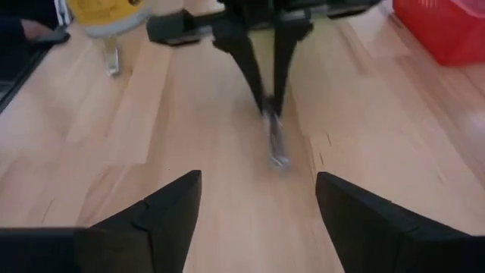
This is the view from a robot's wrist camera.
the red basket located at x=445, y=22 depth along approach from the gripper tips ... 15.7 cm.
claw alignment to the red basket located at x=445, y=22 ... 18.1 cm to the right, then 7.7 cm up.
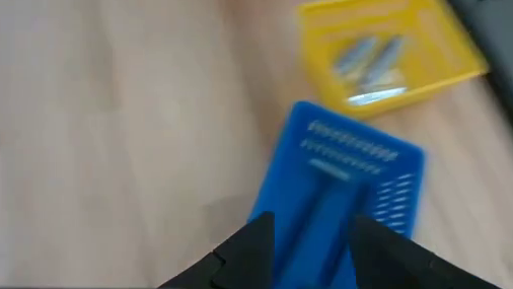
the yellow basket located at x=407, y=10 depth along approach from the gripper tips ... 28.5 cm.
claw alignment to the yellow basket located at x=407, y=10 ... 11.3 cm to the right, then 9.0 cm up.
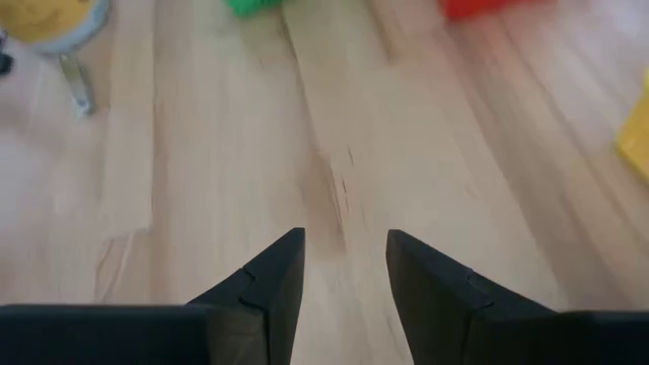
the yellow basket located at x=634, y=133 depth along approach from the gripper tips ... 9.0 cm.
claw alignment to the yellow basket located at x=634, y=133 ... 16.8 cm to the right, then 1.8 cm up.
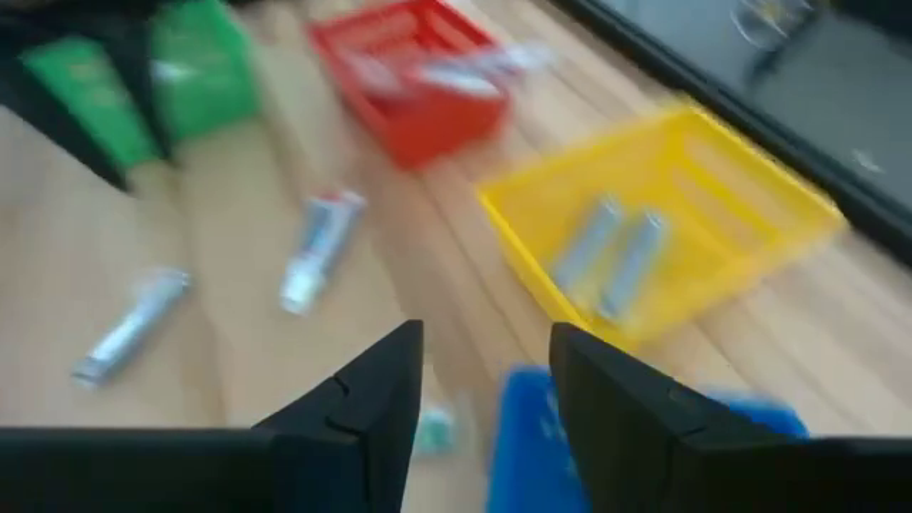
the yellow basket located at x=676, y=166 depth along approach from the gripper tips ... 20.5 cm.
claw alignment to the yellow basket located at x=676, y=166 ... 13.4 cm to the right, then 0.8 cm up.
